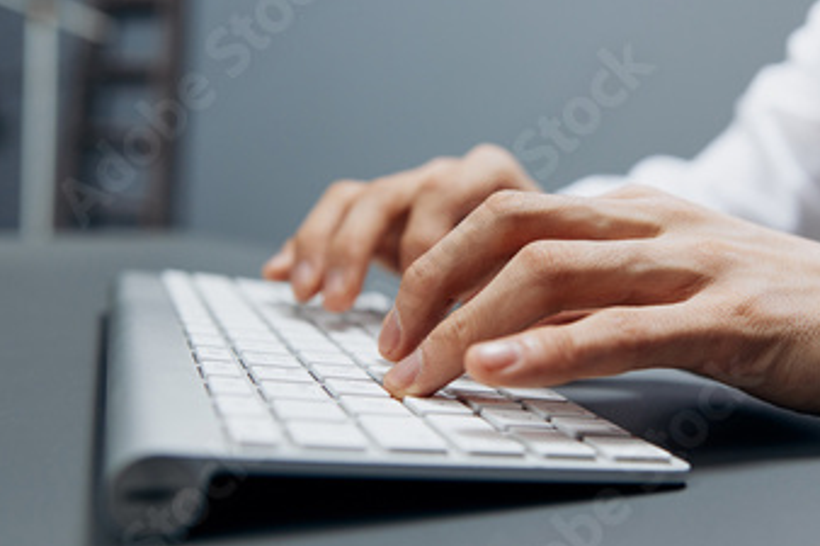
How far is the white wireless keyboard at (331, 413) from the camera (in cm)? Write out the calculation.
Opposite edges: (107, 522), (688, 463)
Real span ≈ 19.4 cm
Span in pixels = √((688 − 107)² + (522 − 463)²) = 584 px
Focal length ≈ 970 px
Depth = focal length × real span ÷ span in pixels = 970 × 19.4 ÷ 584 = 32.2 cm
